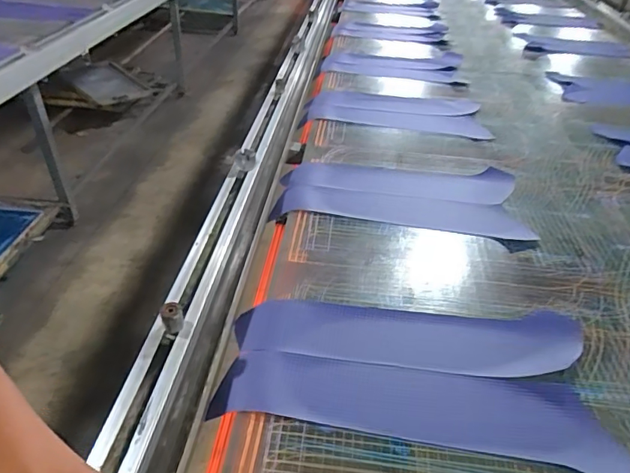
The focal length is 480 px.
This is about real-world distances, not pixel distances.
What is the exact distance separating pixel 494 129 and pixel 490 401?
2.642ft

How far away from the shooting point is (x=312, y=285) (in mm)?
701

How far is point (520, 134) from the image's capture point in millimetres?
1144

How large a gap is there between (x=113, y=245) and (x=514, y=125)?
5.360ft

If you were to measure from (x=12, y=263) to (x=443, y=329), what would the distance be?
5.572 ft

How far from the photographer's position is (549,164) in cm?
102.6

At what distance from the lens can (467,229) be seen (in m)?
0.82

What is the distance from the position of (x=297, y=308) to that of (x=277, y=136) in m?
0.53

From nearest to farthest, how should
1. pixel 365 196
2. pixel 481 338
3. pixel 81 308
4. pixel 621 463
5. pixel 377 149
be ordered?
pixel 621 463 < pixel 481 338 < pixel 365 196 < pixel 377 149 < pixel 81 308

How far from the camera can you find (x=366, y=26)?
206.4cm

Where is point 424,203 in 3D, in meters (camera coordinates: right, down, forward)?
(0.205, -0.062, 0.892)

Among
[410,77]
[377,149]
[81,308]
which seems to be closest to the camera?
[377,149]

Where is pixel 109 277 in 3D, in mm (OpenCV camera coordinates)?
(-788, 158, 1829)

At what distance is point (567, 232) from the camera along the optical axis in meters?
0.84

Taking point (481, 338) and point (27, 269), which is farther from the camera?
point (27, 269)

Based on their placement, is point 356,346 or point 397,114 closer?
point 356,346

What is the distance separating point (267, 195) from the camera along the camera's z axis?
0.94 meters

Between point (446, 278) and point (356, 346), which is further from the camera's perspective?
point (446, 278)

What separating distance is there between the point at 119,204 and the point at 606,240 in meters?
1.95

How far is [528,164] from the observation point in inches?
40.46

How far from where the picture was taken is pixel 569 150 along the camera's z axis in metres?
1.08

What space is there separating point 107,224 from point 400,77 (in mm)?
1411

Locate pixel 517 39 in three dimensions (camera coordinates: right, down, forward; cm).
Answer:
(82.5, -80.0, 194.2)
